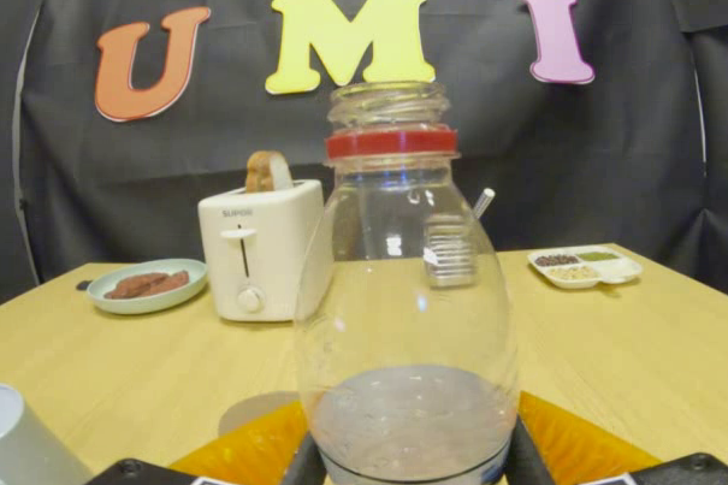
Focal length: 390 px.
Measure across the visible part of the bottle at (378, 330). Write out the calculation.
True span ≈ 5.8 cm
Endpoints: (296, 339), (509, 318)
Span in pixels = √((509 - 296)² + (339 - 318)²) = 214 px
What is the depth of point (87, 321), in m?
0.402
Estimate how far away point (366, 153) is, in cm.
9.6
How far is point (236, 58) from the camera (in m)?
0.709
